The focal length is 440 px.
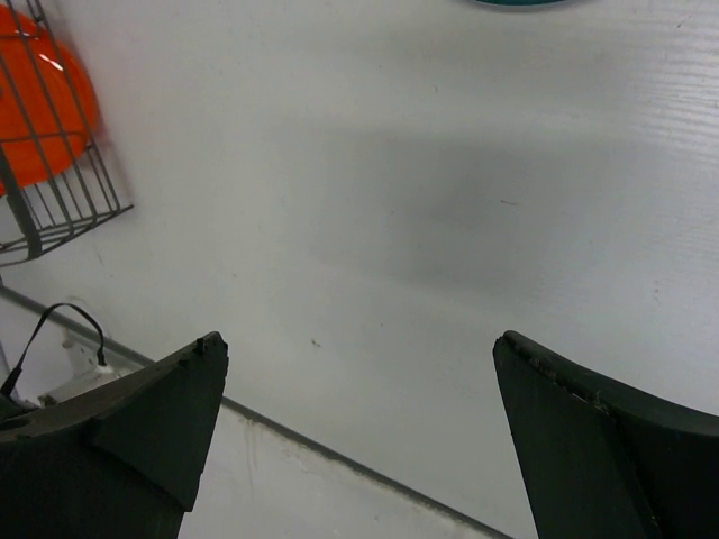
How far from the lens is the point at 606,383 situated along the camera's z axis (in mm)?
96

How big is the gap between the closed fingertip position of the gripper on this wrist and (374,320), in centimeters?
20.5

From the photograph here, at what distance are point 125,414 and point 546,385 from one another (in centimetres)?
9.3

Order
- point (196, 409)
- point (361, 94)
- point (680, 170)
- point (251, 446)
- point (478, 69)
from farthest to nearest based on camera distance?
point (251, 446), point (361, 94), point (478, 69), point (680, 170), point (196, 409)

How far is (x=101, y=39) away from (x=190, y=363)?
1.313 feet

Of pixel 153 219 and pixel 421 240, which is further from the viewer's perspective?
pixel 153 219

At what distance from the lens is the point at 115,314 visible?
53.9 centimetres

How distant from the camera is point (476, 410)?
33.8cm

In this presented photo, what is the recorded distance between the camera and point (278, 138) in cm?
33.5

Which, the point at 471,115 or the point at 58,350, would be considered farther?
the point at 58,350

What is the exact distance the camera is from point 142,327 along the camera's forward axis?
0.519 m

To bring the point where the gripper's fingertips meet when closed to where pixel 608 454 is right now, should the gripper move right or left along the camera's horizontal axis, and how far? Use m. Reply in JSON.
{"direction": "right", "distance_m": 0.047}

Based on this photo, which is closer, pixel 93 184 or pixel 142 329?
pixel 93 184

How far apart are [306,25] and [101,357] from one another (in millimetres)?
491

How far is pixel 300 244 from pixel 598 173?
0.719 ft

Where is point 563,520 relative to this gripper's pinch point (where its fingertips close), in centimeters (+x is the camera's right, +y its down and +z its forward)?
(4.7, 3.3, -5.0)

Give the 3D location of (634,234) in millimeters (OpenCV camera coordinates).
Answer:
(151, -22, 246)

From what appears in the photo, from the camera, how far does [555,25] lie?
229 millimetres

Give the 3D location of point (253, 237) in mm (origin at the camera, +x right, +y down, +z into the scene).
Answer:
(-97, -30, 383)

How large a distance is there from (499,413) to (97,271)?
0.475 meters

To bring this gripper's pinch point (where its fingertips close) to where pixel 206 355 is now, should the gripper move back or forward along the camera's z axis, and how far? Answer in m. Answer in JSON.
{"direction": "back", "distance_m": 0.021}

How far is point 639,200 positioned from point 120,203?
0.458m

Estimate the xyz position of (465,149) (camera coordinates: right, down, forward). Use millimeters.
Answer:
(62, -76, 273)

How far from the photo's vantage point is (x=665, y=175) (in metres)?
0.230

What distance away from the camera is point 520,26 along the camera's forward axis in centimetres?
23.6

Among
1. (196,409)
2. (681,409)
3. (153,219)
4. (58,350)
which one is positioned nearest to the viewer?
(681,409)

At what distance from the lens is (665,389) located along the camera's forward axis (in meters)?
0.268
